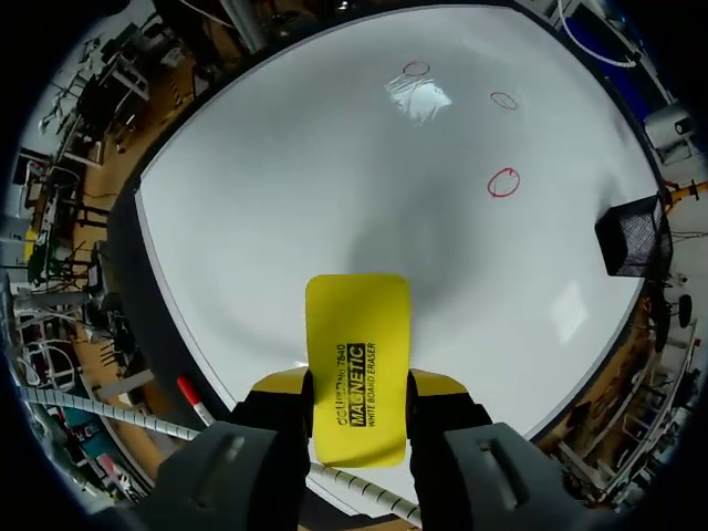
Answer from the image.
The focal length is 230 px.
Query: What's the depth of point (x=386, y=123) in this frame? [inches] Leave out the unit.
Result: 7.3
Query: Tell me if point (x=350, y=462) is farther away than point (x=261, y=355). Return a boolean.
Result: false
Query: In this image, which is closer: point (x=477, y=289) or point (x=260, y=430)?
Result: point (x=260, y=430)
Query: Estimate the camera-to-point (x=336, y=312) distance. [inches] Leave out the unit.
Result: 3.8
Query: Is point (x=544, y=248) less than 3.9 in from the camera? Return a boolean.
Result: false
